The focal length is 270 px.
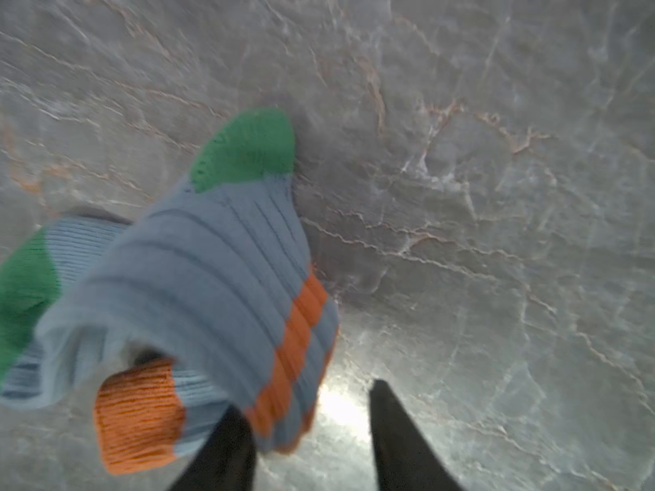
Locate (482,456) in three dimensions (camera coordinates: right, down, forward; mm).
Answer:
(70, 89, 132)

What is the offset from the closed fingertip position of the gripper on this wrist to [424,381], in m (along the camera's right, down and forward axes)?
(0.050, 0.007, 0.032)

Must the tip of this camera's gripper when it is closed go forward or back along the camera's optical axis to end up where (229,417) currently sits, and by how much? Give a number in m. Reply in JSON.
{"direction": "back", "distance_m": 0.021}

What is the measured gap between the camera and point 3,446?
5.56 inches

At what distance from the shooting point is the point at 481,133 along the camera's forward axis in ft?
0.37

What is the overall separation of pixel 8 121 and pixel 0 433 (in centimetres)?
15.7

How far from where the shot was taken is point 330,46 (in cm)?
11.1

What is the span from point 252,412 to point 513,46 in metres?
0.15

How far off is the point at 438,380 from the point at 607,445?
7.6cm

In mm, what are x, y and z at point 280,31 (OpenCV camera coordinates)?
(-20, -82, 110)

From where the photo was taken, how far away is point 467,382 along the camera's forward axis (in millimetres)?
127

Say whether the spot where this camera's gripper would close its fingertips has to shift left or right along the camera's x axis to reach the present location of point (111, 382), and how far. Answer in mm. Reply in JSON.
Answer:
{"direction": "left", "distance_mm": 79}

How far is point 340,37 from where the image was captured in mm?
110

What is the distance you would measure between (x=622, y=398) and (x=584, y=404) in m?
0.01

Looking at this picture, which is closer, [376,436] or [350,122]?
[376,436]

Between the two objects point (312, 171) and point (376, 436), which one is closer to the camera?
point (376, 436)

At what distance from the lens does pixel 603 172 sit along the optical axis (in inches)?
4.50

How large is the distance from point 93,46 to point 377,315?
16.8 cm

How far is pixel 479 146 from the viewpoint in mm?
114

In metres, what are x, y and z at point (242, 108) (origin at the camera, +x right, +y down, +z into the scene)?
(-0.037, -0.055, 0.115)

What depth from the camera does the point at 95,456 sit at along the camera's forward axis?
139mm

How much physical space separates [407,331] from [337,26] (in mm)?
122

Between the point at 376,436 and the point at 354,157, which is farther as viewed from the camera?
the point at 354,157

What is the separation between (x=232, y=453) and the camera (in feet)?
0.21

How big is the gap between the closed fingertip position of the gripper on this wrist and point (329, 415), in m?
0.04
